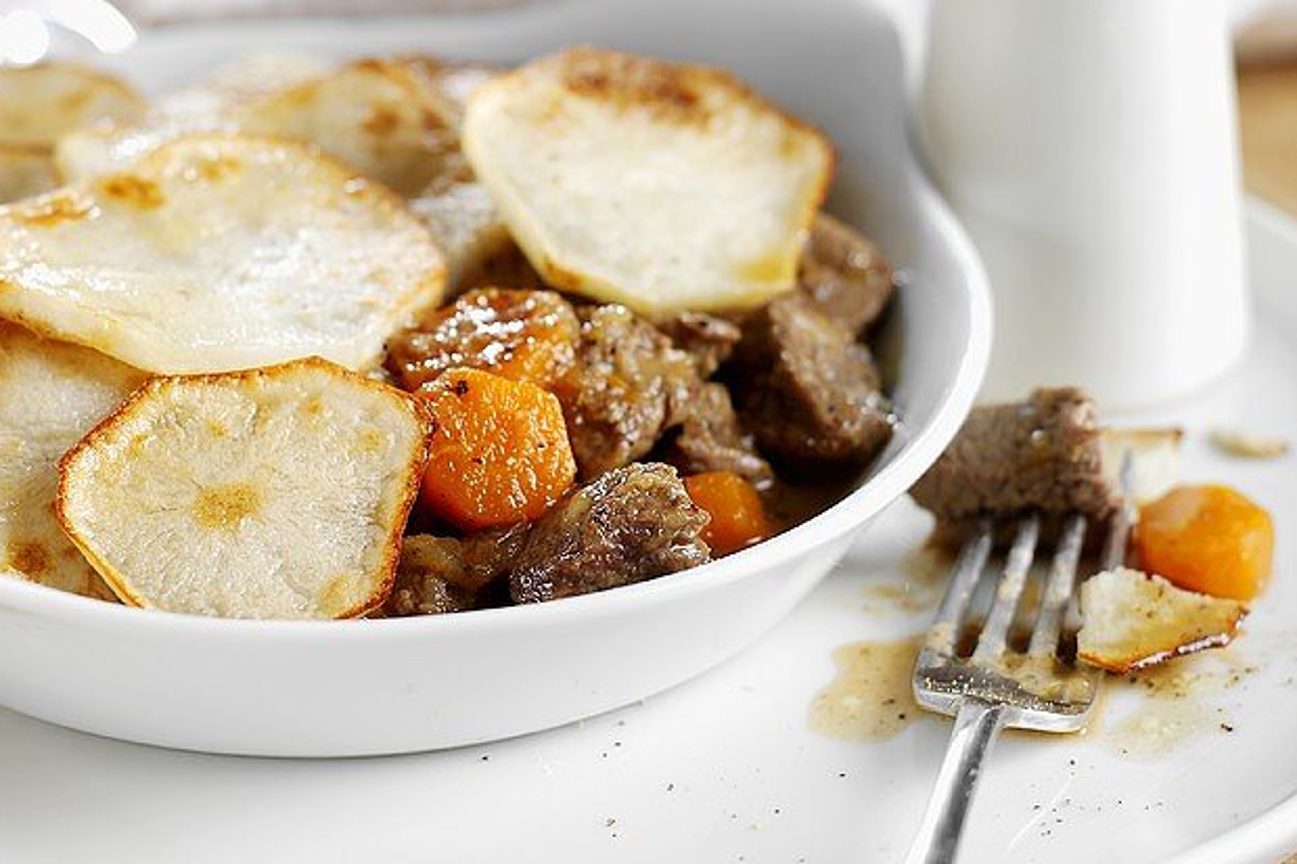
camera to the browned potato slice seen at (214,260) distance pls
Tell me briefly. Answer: Depth: 53.4 cm.
